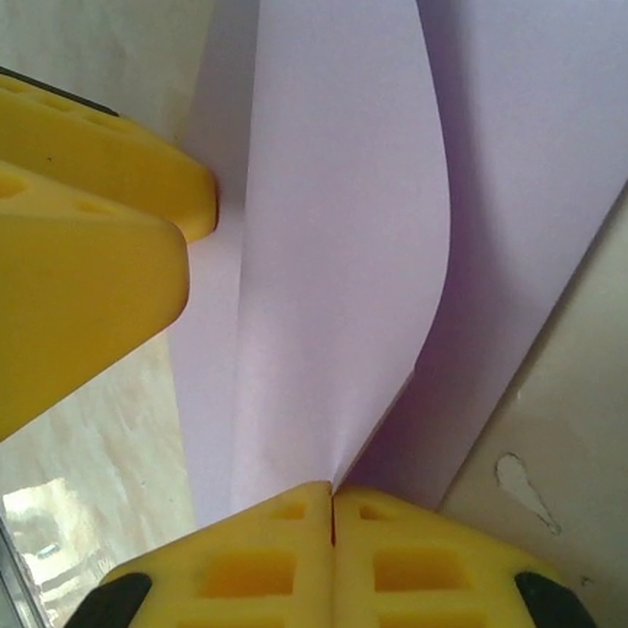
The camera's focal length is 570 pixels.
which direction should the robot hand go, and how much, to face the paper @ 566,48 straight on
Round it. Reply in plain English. Move the gripper 1 in right and 3 in up.
